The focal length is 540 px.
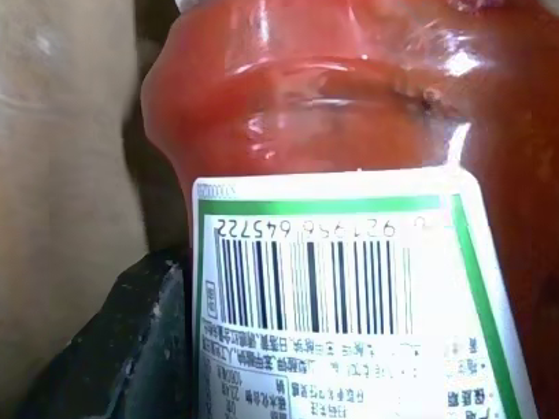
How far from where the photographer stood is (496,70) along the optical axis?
0.06m

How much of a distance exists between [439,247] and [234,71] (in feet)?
0.11

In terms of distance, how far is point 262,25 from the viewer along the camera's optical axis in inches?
2.63

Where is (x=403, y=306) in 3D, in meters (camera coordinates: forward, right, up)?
(0.064, 0.015, -0.011)

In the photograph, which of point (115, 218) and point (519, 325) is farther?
point (115, 218)

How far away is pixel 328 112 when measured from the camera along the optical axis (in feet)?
0.21

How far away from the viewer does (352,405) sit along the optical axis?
0.07 metres

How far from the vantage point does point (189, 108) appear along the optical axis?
2.85 inches

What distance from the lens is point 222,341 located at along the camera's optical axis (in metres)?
0.07

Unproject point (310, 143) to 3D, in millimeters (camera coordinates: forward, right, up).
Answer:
(65, 4, 8)

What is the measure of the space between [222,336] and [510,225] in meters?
0.04

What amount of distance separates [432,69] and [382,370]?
3.6 cm

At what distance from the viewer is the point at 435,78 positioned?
2.44 inches

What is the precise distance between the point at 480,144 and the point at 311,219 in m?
0.02

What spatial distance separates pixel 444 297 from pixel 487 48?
30 mm

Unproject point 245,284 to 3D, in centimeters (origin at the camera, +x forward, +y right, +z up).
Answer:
(6.9, -0.4, -0.9)

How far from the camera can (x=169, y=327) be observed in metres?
0.08

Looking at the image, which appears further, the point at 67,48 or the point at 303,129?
the point at 67,48

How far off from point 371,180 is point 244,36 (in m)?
0.02

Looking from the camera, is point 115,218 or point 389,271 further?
point 115,218

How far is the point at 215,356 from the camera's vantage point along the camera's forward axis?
0.243 feet
